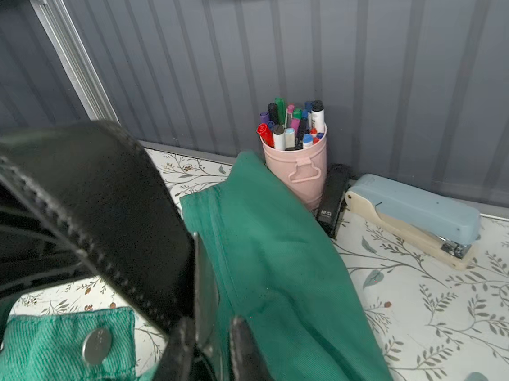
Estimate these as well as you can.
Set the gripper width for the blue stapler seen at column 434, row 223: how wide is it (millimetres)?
65

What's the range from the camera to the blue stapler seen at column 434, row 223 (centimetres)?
35

